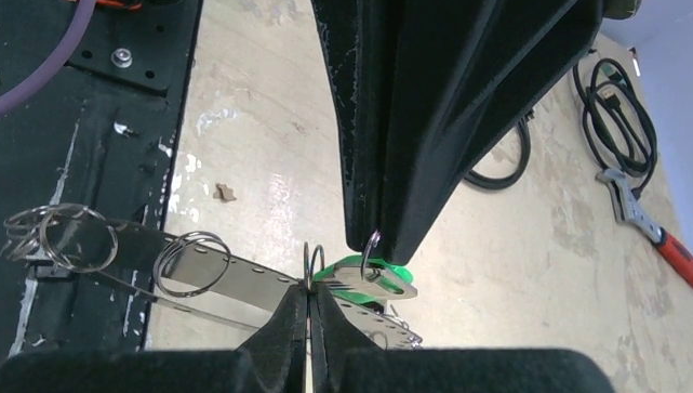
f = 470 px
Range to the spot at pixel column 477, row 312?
42.2 centimetres

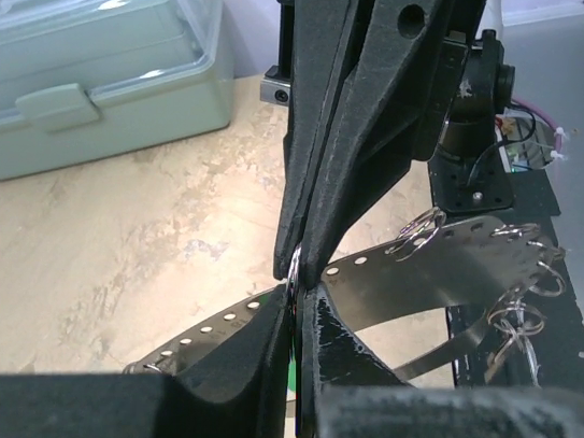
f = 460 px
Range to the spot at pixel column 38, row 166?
71.9 centimetres

